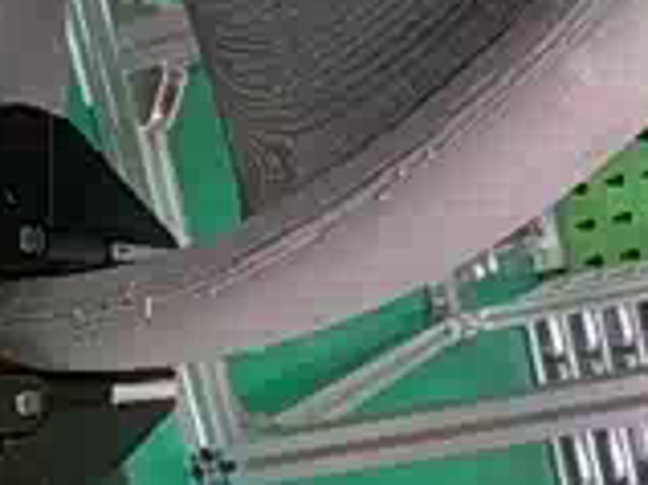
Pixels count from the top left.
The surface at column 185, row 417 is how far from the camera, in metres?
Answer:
It's roughly 0.424 metres from the lens.
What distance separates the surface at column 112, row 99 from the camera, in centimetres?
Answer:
Roughly 42.0 centimetres.
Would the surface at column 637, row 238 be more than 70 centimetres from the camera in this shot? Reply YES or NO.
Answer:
YES
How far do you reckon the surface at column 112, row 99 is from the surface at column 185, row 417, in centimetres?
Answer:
About 14.5 centimetres, straight-line.
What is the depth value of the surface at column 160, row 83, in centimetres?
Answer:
Somewhere near 42.0 centimetres.
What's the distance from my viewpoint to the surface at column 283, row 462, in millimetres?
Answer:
Maybe 407 millimetres.
